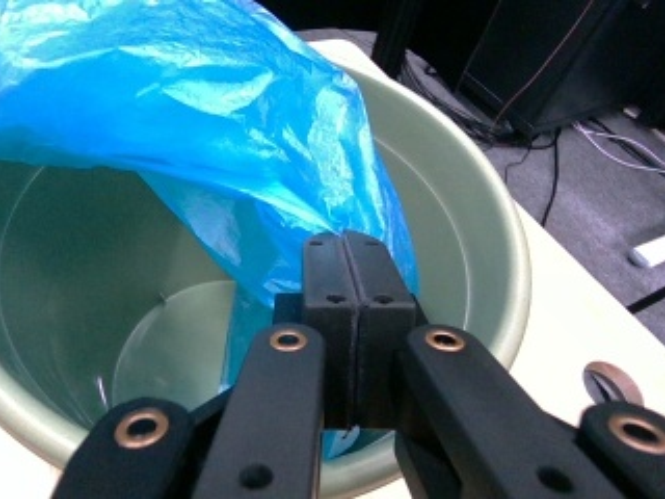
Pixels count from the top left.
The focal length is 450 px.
Report the depth value at the spot at pixel column 9, row 246. Tell me briefly.
Answer:
The camera is 16.6 cm from the spot at pixel column 9, row 246.
Tell me the distance from the viewpoint to the spot at pixel column 61, row 179. Tell me briefly.
Answer:
The spot at pixel column 61, row 179 sits about 20.1 cm away.
Estimate the real-world distance between the spot at pixel column 589, row 375 and the spot at pixel column 9, row 246. Tell me briefly.
Answer:
~42.7 cm
Is the spot at pixel column 316, row 225 further back in the scene than the spot at pixel column 185, row 292?
Answer:
No
What's the depth of the spot at pixel column 589, row 375 in this frame? Tell me briefly.
Answer:
Roughly 39.8 cm.
Tell me whether the spot at pixel column 657, row 59 is closer to the camera than the spot at pixel column 406, row 383.
Answer:
No
